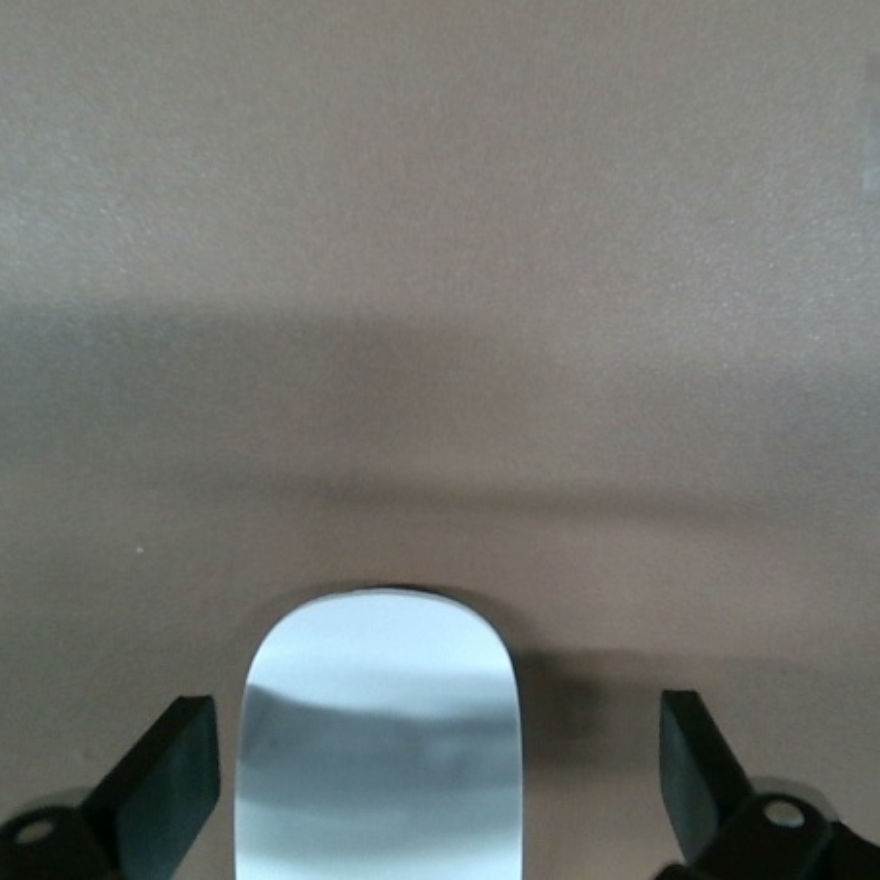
The mouse at x=378, y=728 sits 19 millimetres from the gripper's fingertips.
